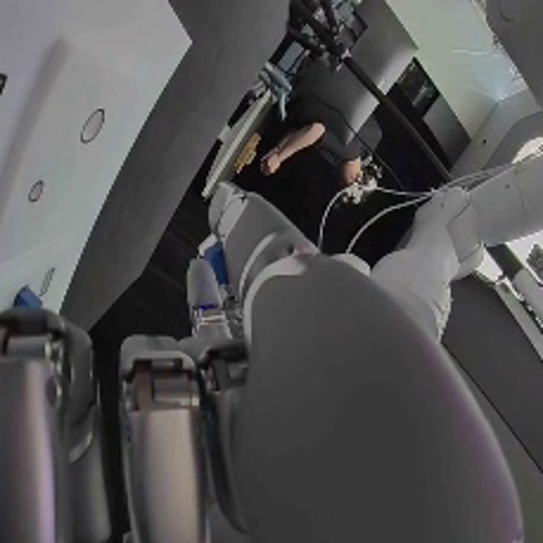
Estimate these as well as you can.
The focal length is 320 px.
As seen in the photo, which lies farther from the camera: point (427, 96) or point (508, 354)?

point (427, 96)

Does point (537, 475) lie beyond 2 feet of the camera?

Yep

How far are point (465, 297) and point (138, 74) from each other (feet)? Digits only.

8

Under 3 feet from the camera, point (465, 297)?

Nope

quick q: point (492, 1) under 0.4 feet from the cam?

Nope

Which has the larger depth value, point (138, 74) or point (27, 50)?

point (138, 74)

